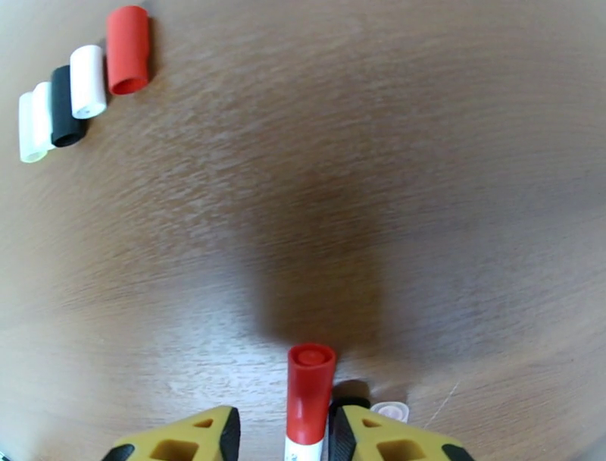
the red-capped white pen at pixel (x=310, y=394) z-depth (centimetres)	10.0
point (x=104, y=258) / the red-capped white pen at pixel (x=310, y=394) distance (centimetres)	10.0
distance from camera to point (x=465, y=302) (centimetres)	10.2
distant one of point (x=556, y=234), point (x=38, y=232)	point (x=38, y=232)
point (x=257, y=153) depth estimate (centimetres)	10.2
